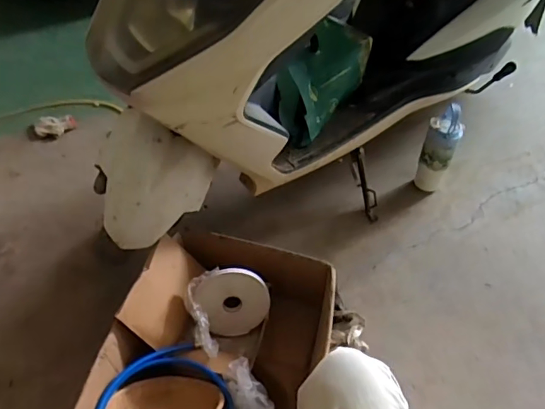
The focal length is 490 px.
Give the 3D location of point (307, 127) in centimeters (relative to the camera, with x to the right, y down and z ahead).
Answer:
(8.0, -17.6, 112.1)

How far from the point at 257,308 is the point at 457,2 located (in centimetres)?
90.4

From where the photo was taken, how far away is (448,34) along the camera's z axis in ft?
4.268

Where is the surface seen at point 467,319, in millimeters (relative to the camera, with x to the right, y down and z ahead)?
(465, 273, 1165)

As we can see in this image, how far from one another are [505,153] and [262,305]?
1082mm

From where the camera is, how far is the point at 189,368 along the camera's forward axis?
38.83 inches

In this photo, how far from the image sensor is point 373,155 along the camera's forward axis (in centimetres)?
141.0

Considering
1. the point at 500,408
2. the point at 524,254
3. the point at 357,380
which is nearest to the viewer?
the point at 357,380

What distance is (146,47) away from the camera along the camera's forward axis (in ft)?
2.791

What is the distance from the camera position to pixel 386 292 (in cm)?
120.3

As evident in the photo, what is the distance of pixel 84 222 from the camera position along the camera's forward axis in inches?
51.89

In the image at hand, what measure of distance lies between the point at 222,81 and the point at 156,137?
0.725ft

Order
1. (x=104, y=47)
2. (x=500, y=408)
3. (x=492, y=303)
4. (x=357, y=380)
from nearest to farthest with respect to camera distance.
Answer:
(x=357, y=380) → (x=104, y=47) → (x=500, y=408) → (x=492, y=303)

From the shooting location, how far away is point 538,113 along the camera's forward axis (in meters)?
1.781

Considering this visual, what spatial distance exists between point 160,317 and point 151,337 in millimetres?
45

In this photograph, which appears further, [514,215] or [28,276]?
[514,215]

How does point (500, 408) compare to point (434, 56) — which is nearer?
point (500, 408)

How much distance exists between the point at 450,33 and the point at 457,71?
133 millimetres

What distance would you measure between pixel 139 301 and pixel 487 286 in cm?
84.9

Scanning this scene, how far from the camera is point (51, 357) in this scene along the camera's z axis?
105.5cm

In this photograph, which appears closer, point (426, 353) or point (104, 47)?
point (104, 47)

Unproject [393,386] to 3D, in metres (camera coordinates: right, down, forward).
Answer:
(0.141, 0.212, 0.569)

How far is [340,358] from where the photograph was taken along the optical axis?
0.574 metres
